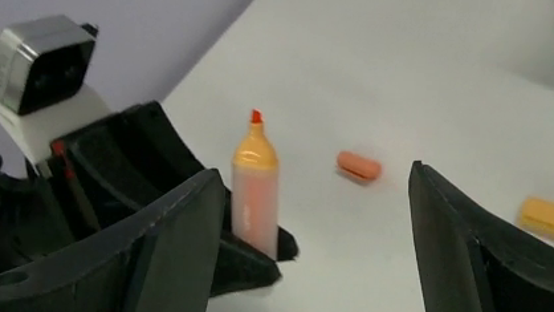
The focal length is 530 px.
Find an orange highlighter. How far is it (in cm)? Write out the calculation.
Location: (253, 165)
Opposite edges: (255, 110), (255, 247)
Size in pixels = 247 - 110 = 137 px
Physical size ≈ 6.9 cm
Depth = focal length · physical size / size in pixels = 530 · 6.9 / 137 = 26.7 cm
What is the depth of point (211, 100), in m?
0.672
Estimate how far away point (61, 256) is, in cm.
8.7
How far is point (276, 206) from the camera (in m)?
0.270
